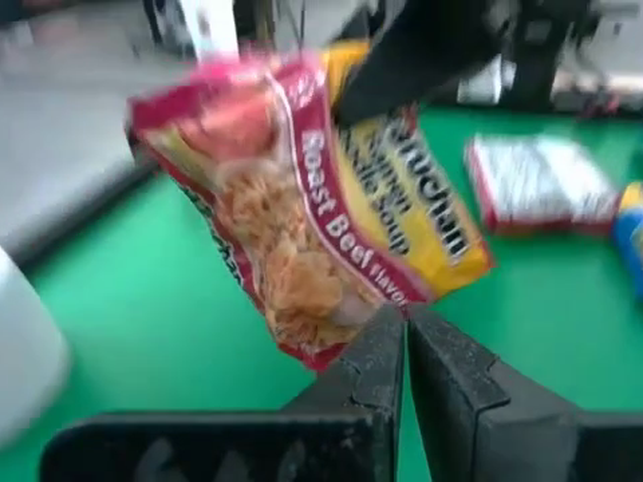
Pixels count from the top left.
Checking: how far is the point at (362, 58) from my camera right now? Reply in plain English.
As far as I can tell, the point at (362, 58) is 0.18 m from the camera.
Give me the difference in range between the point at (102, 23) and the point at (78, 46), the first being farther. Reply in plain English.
The depth gap between the point at (78, 46) and the farther point at (102, 23) is 0.78 m.
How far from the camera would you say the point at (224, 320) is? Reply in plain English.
In this image, the depth of the point at (224, 320) is roughly 0.28 m.
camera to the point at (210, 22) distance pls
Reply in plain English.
From the lens, the point at (210, 22) is about 3.55 m away.
